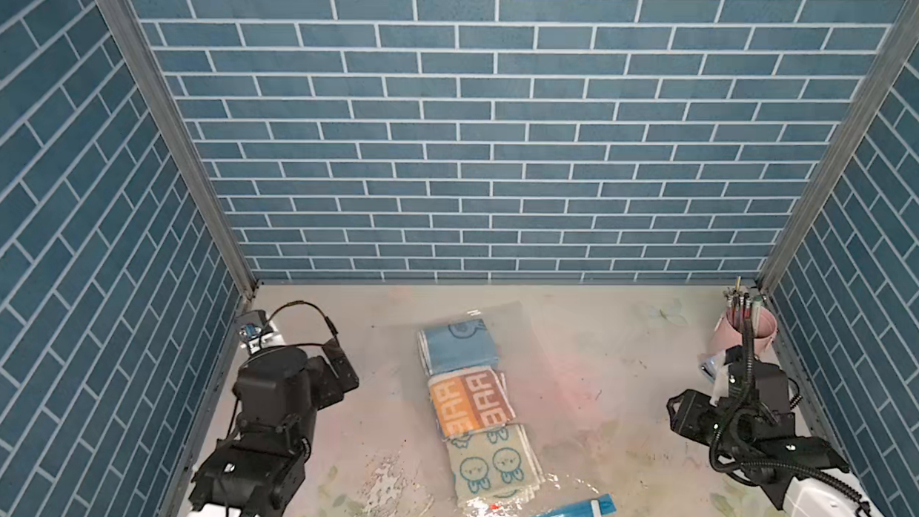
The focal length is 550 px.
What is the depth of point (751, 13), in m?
0.84
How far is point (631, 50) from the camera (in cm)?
88.1
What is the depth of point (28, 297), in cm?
67.0
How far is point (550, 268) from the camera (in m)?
1.25
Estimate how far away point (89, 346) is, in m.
0.77
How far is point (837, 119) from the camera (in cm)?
97.5
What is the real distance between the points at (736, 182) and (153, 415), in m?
1.15
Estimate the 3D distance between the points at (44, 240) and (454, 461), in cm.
65.4
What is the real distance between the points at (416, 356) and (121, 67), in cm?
67.4
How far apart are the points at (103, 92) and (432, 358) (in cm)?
67.3
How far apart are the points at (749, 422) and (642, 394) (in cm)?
42.0
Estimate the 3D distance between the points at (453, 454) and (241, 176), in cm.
67.5
